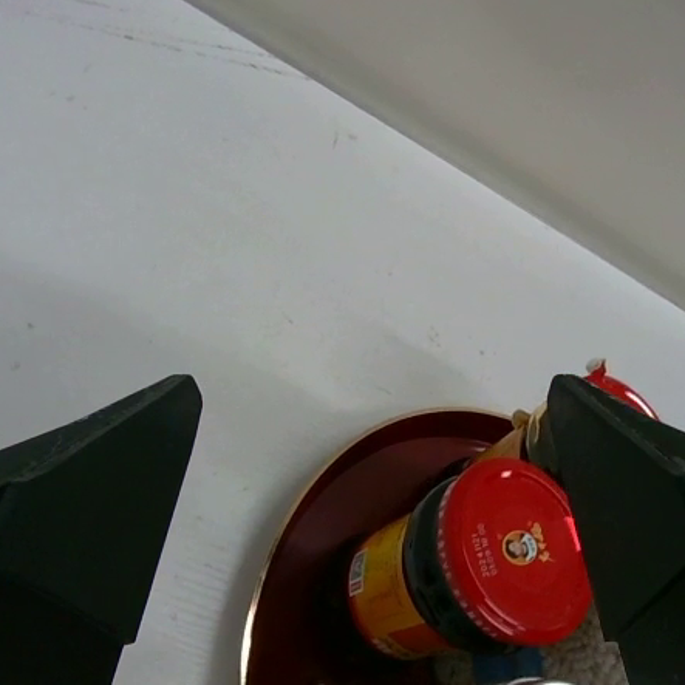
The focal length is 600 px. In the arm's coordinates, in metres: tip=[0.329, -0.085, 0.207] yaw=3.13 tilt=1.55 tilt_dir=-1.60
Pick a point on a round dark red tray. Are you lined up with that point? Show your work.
Round dark red tray: at (390, 467)
Going straight down, the gripper lands at: (179, 578)
Error right in the picture ≈ 0.108 m
Error up in the picture ≈ 0.077 m
Picture right, in the arm's axes = (cos(yaw), sin(yaw)) = (cos(3.13), sin(3.13)) = (-1.000, 0.012)
Picture up, in the arm's axes = (-sin(yaw), cos(yaw)) = (-0.012, -1.000)
Move = error right × picture right + error up × picture up = 0.108 × (-1.000, 0.012) + 0.077 × (-0.012, -1.000) = (-0.109, -0.076) m
New position = tip + move = (0.329, -0.085) + (-0.109, -0.076) = (0.220, -0.161) m
Distance to move = √((-0.109)² + (-0.076)²) = 0.133 m
Lined up (within 0.02 m)? 0.133 ≥ 0.02, so no
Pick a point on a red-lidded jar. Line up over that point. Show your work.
Red-lidded jar: at (475, 572)
Going straight down, the gripper lands at: (179, 578)
Error right in the picture ≈ 0.068 m
Error up in the picture ≈ -0.021 m
Picture right, in the arm's axes = (cos(yaw), sin(yaw)) = (cos(3.13), sin(3.13)) = (-1.000, 0.012)
Picture up, in the arm's axes = (-sin(yaw), cos(yaw)) = (-0.012, -1.000)
Move = error right × picture right + error up × picture up = 0.068 × (-1.000, 0.012) + (-0.021) × (-0.012, -1.000) = (-0.068, 0.022) m
New position = tip + move = (0.329, -0.085) + (-0.068, 0.022) = (0.261, -0.063) m
Distance to move = √((-0.068)² + 0.022²) = 0.071 m
Lined up before the move (within 0.02 m)? 0.071 ≥ 0.02, so no
